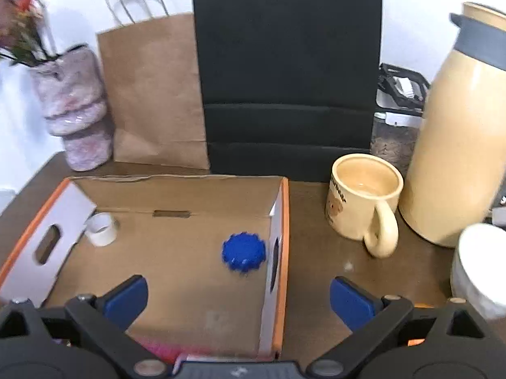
Starting at the blue gear knob at (244, 251) in the picture, which direction, left or right, leads horizontally to the yellow mug at (377, 183)?
right
Would choosing the yellow mug at (377, 183) be an error if the request was for whichever of the yellow mug at (377, 183) and the blue gear knob at (244, 251) is further left in the image?
yes
Working up from the photo's lower edge, would the blue gear knob at (244, 251) be met later than the yellow mug at (377, 183)?
no
If a claw at its widest opening fit the blue gear knob at (244, 251) with no room to spare, could it pick up the yellow mug at (377, 183)?
no
After a quarter turn to the left, which edge would the cardboard box at (174, 221) be closer to, the top or bottom?
bottom
Which would take more copies to span the length of a table: the yellow mug at (377, 183) or the blue gear knob at (244, 251)?
the blue gear knob
